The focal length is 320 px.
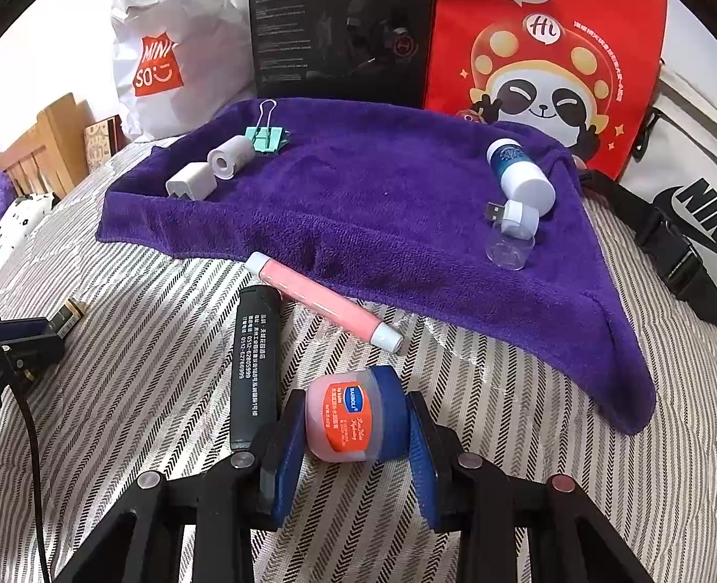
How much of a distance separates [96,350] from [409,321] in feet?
0.584

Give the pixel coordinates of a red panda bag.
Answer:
(546, 48)

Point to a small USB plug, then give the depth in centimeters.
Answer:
(515, 215), 17.6 centimeters

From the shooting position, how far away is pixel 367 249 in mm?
134

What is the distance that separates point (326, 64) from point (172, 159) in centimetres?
19.9

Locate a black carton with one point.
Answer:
[340,27]

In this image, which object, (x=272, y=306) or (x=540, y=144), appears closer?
(x=272, y=306)

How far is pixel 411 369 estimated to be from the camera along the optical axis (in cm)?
13.3

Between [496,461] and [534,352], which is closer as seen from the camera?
[496,461]

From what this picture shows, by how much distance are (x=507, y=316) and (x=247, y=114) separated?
322mm

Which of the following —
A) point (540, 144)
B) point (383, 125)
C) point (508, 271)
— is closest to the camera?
point (508, 271)

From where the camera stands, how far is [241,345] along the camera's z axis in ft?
0.422

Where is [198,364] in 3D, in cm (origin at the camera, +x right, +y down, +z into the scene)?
(-7.5, 3.3, 13.3)

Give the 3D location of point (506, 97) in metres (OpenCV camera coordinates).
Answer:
(0.141, -0.190, 0.240)

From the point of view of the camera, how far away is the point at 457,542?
0.084 m

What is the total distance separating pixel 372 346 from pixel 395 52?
0.992 ft

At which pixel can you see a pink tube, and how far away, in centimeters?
[322, 300], 13.9 centimeters

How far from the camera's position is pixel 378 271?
140 mm

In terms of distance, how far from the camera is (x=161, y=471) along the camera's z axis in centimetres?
9.8

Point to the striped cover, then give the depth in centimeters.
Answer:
(402, 485), 10.0 centimeters

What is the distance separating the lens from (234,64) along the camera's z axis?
0.297 meters

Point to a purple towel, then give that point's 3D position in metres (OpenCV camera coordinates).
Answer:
(376, 197), at (0.012, -0.065, 0.212)

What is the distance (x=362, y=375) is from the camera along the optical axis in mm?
113
